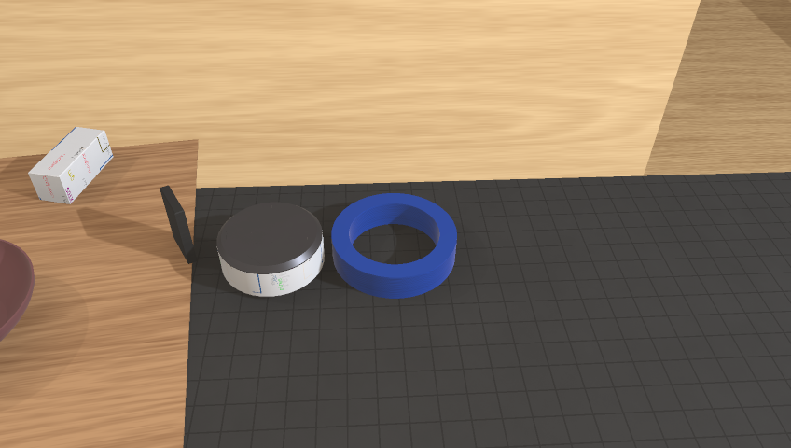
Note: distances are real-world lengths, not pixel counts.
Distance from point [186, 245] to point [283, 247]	8 cm
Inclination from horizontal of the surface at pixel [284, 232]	0 degrees
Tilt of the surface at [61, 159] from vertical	90 degrees
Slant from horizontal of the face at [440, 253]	0 degrees
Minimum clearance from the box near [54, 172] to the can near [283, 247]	17 cm
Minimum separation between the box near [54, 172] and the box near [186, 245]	11 cm
